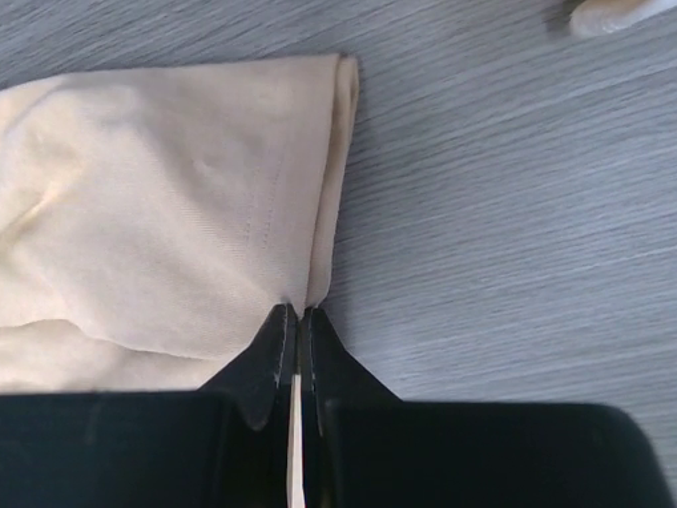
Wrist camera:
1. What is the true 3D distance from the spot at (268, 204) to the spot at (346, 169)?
35 mm
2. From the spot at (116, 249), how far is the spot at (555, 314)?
187 mm
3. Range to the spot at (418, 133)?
205 mm
